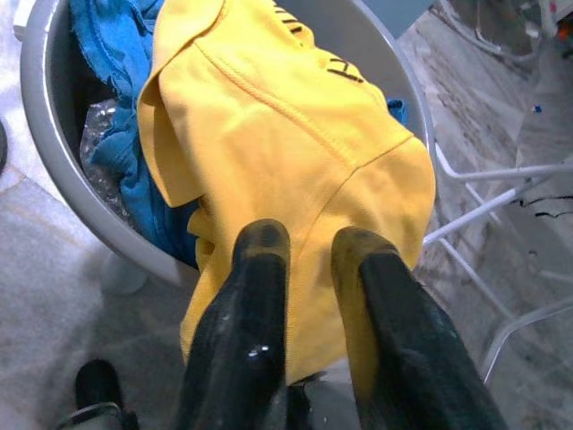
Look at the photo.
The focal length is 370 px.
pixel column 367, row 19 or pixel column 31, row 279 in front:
pixel column 367, row 19
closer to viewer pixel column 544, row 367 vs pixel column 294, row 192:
pixel column 294, row 192
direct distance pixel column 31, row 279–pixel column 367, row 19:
25.0 inches
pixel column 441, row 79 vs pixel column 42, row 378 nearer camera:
pixel column 42, row 378
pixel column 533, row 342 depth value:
42.8 inches
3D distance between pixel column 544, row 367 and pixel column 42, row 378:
50.1 inches
